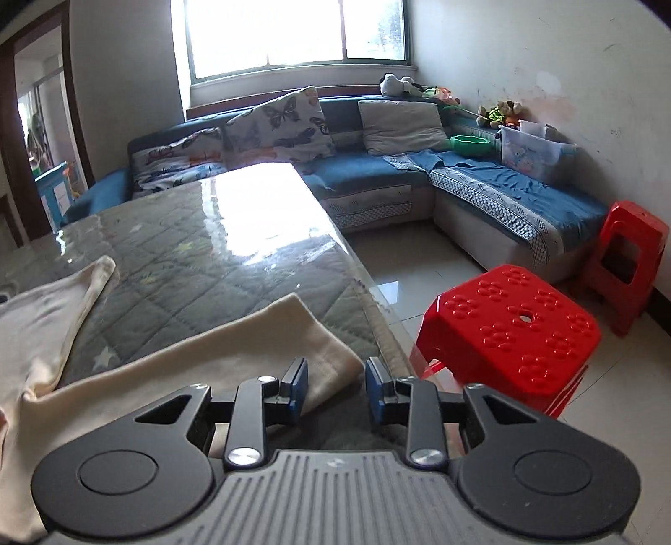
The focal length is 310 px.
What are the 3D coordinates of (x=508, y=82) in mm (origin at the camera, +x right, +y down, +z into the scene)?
(1139, -1385, 1484)

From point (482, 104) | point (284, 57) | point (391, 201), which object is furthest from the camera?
point (284, 57)

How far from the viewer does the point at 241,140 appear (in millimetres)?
1667

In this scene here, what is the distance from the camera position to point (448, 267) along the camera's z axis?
1411 millimetres

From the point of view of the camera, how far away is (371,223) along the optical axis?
1.599 meters

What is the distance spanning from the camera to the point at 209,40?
1843 mm

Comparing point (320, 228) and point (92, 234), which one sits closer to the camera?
point (320, 228)

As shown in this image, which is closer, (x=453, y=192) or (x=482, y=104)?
(x=453, y=192)

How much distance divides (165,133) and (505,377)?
210.5 centimetres

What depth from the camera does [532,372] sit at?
0.375m

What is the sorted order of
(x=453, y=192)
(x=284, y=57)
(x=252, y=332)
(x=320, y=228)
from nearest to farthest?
(x=252, y=332), (x=320, y=228), (x=453, y=192), (x=284, y=57)

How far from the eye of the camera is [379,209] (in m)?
1.566

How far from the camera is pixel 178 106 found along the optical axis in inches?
62.89

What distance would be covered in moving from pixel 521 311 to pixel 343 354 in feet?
1.447

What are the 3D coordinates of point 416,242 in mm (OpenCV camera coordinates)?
(426, -263, 1603)

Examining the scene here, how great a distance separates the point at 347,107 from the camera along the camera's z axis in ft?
5.929

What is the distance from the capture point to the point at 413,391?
0.097m

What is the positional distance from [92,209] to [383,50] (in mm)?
2765

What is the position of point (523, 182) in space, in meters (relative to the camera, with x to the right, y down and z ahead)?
(0.945, -0.553, 1.298)

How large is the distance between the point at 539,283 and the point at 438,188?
109.4 centimetres

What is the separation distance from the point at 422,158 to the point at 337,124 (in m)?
0.630

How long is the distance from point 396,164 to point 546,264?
0.966 meters

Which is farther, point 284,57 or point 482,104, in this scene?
point 284,57
